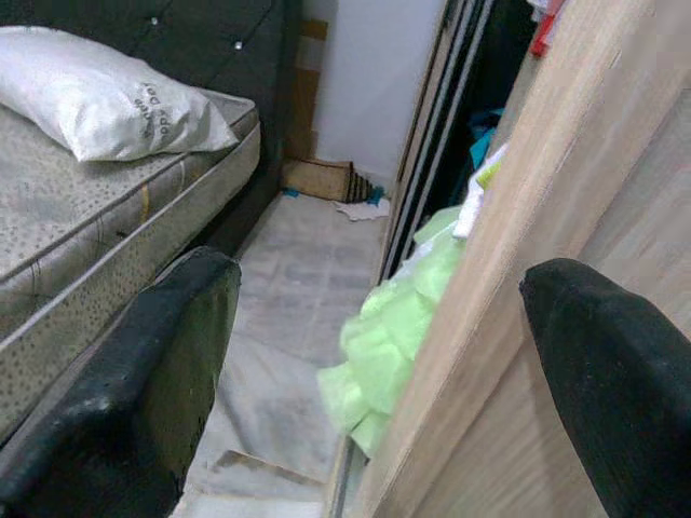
**I need to know which is nearer the camera, the point at (519, 336) or the point at (278, 336).**
point at (519, 336)

**How far away does the point at (507, 500) sit from the point where this was shot in m?**
0.16

**Is the camera more than 0.4 m away from the point at (99, 274)?**
Yep.

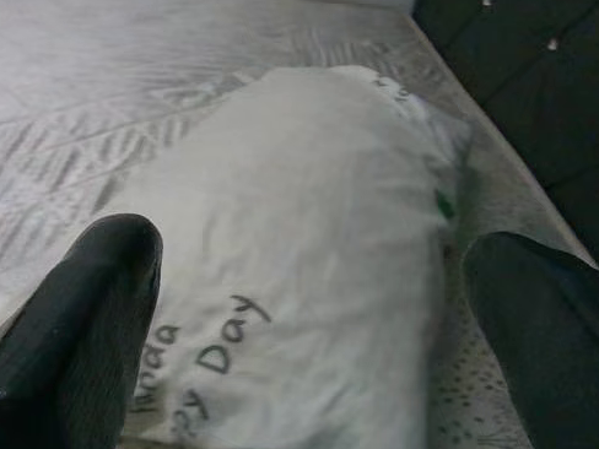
**I need to know which is nearer the camera, the point at (521, 263) or the point at (492, 104).**
point at (521, 263)

**How far away does the point at (232, 335) sit from the point where this was shot in m?**
0.36

**Is the camera more than 0.6 m away from the point at (398, 69)?**
Yep.

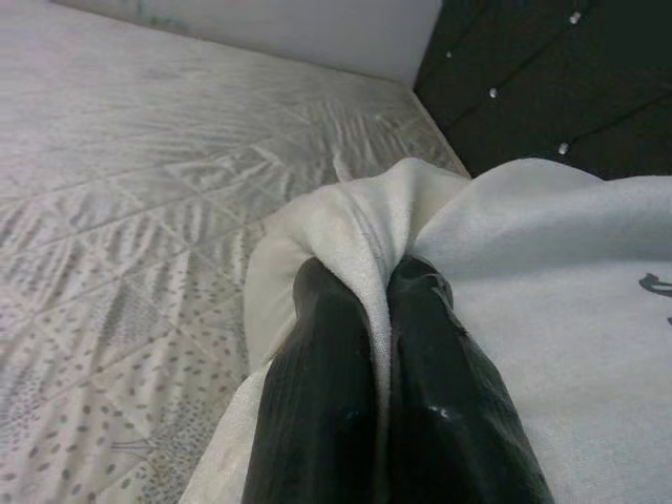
**I need to know which is nearer the camera, the point at (96, 273) or the point at (66, 395).**
point at (66, 395)

**How far away does the point at (295, 243) sit from the point where this was shot in m?**
0.11

**Is the camera more than 0.3 m away from the point at (184, 223)?**
Yep.

